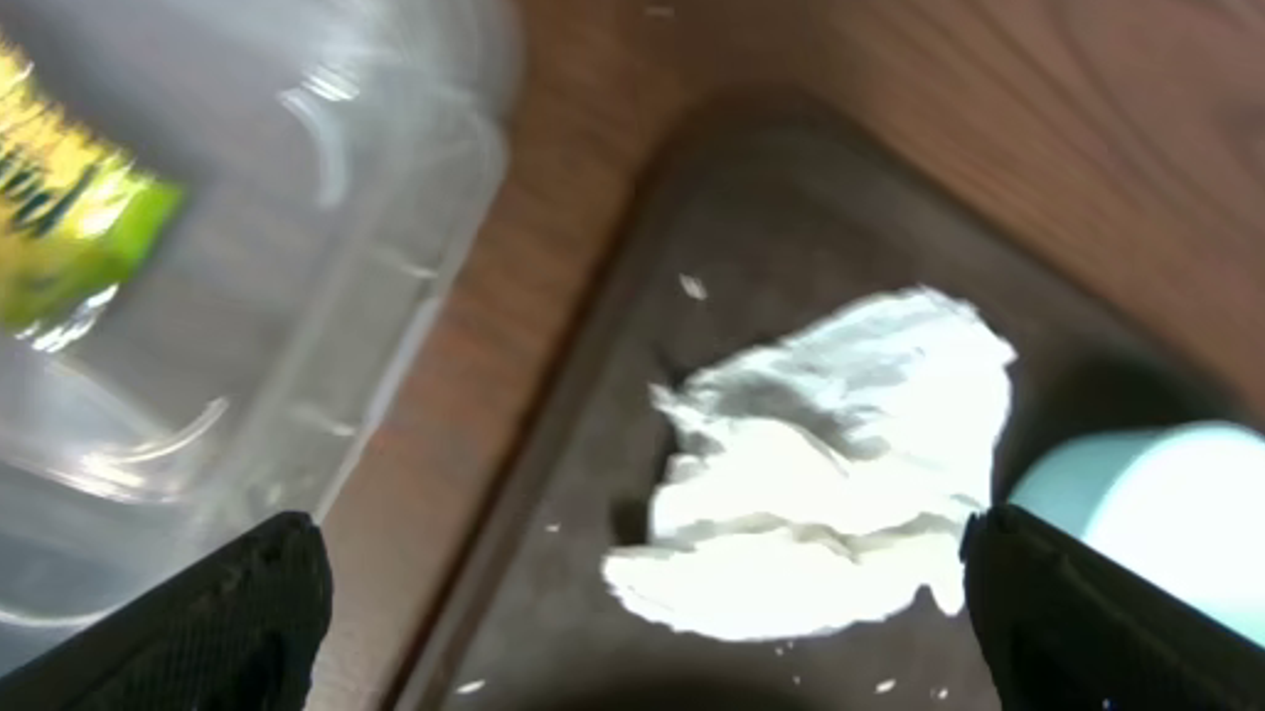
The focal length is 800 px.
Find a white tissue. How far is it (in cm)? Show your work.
Location: (823, 490)
Endpoints: (773, 638), (842, 310)
Span in the image = √((842 - 773)² + (638 - 310)²) = 335 px
Real span ≈ 10.2 cm
Distance from the camera = focal length · real span / span in the image = 800 · 10.2 / 335 = 24.4 cm
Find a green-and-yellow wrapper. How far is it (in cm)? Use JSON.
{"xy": [3, 205], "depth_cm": 17.4}
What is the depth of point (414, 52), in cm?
21.5
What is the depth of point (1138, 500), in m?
0.245
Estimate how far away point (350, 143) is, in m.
0.208
